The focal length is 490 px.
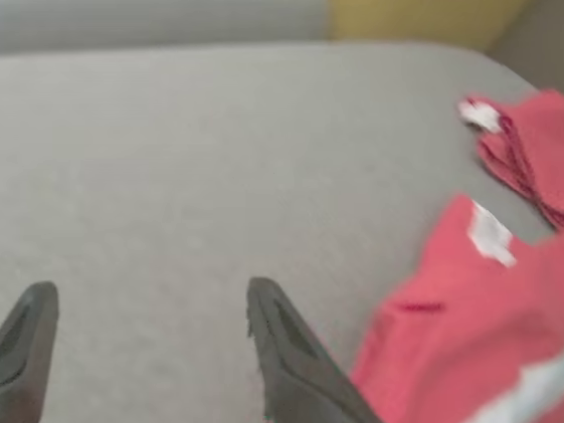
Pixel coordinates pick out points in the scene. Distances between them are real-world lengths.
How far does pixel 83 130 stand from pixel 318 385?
0.978 feet

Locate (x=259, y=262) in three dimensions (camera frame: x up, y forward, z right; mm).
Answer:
(-31, 308, -14)

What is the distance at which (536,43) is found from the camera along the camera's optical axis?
97.4cm

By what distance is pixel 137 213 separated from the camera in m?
0.292

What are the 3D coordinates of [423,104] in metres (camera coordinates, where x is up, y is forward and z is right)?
(0.105, 0.549, 0.135)

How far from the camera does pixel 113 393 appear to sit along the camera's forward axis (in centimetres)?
21.7

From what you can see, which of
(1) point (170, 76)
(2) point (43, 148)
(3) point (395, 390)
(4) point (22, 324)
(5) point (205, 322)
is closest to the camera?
(4) point (22, 324)

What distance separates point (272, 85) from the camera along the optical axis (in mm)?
467

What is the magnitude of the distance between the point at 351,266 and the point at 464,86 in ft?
1.261

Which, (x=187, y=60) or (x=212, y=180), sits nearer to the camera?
(x=212, y=180)

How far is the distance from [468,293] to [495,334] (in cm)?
2.2

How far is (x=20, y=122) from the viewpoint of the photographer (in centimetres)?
30.9

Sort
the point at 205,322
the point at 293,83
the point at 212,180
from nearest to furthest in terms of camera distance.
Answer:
the point at 205,322
the point at 212,180
the point at 293,83

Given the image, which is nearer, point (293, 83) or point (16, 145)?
point (16, 145)

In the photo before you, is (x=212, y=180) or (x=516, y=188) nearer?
(x=212, y=180)

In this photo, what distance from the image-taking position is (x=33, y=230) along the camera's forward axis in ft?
0.830

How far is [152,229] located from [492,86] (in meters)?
0.545

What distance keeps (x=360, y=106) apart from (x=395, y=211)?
0.450ft

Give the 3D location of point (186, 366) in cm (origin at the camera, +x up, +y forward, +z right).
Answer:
(-7.9, 24.3, -4.7)

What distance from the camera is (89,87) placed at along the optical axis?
36.5 cm

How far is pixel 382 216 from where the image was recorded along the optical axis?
15.25 inches

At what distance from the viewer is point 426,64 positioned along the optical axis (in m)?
0.661

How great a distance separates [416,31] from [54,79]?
0.626 metres
